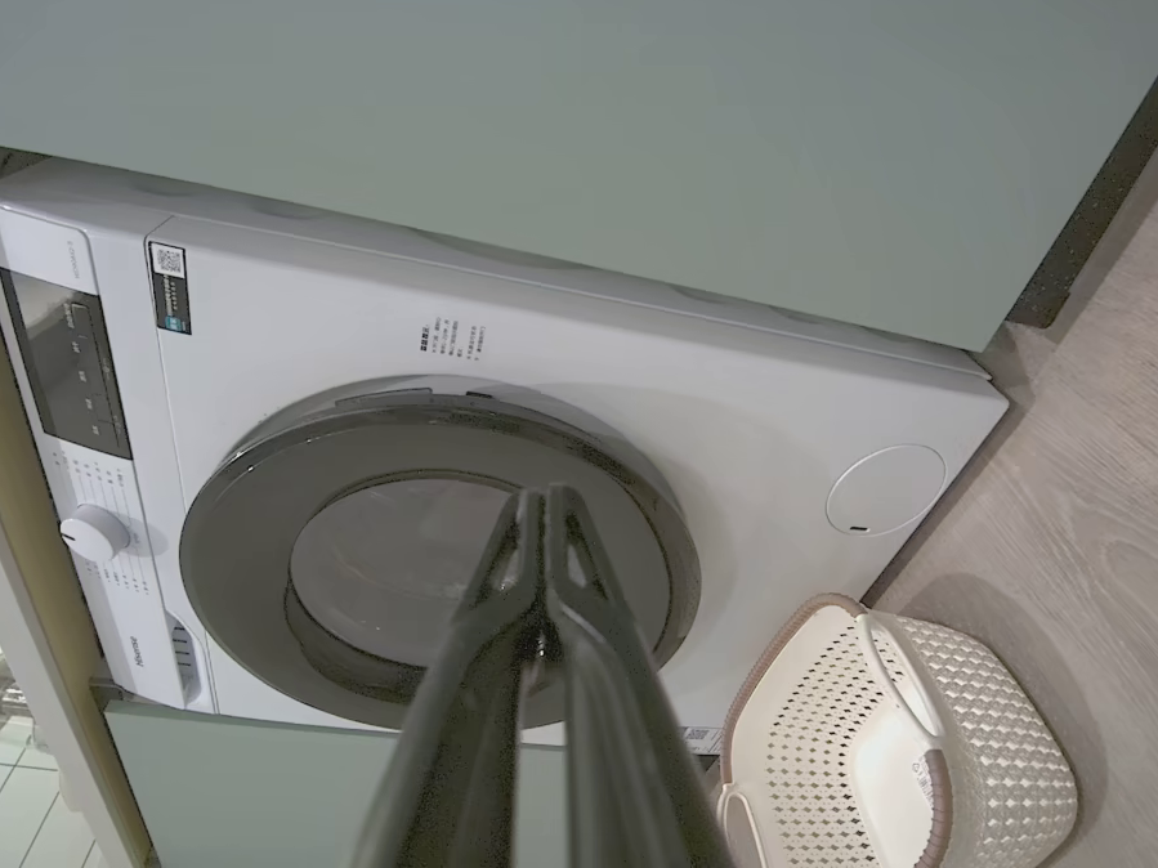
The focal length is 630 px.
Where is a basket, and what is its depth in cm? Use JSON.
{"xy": [893, 766], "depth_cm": 62.5}
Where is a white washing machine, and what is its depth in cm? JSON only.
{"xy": [309, 374], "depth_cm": 48.1}
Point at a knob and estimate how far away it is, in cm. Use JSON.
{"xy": [92, 531], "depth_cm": 58.3}
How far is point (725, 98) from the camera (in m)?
0.39
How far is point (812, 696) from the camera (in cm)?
64.8
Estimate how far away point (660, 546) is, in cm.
55.6
